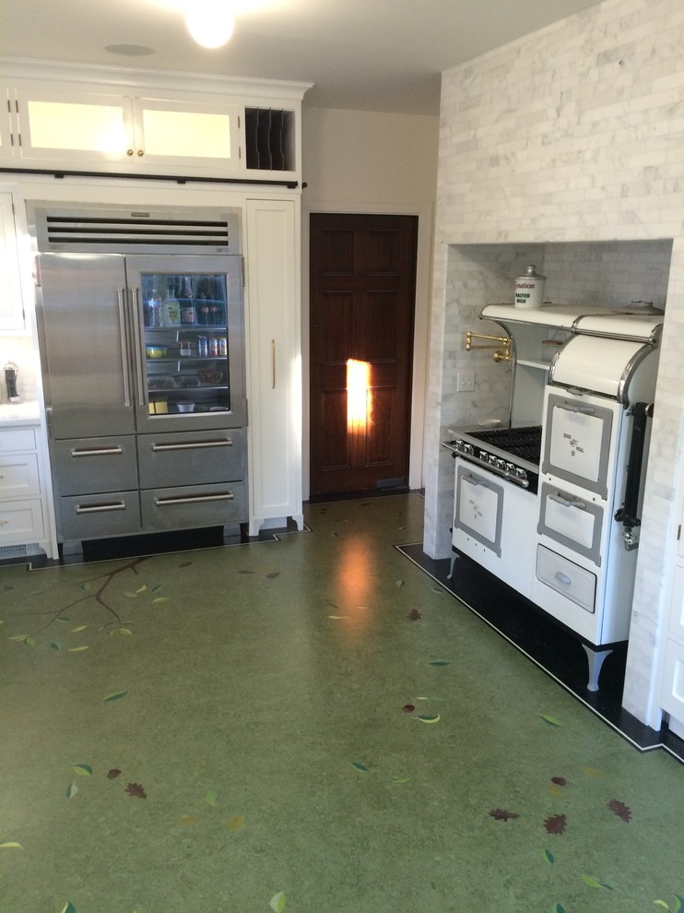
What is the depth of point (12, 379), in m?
4.637
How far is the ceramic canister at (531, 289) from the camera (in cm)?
381.4
